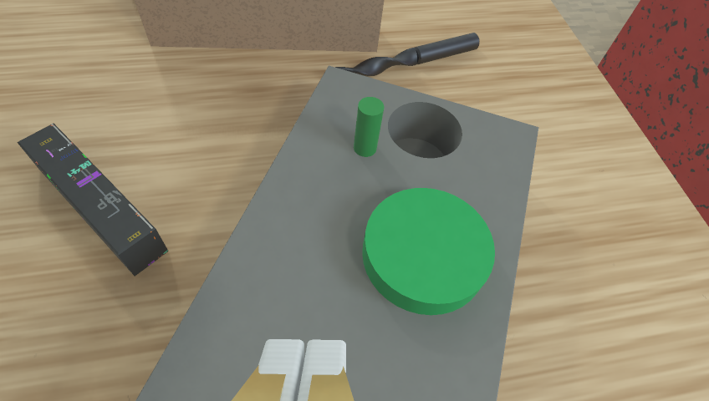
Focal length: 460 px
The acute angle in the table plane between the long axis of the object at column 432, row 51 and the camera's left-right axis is 25°.
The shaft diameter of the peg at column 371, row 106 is 1.2cm.
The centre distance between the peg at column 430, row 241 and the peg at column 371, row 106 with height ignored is 6.3cm.
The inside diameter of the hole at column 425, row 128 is 3.9cm.
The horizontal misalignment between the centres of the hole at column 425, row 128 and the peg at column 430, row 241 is 7.3cm.
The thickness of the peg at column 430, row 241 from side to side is 5.3cm.
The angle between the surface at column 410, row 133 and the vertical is 0°.
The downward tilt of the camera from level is 56°.
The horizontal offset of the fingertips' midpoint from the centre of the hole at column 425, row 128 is 14.7cm.
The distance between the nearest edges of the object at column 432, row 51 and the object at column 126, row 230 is 14.8cm.
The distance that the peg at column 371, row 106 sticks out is 2.9cm.
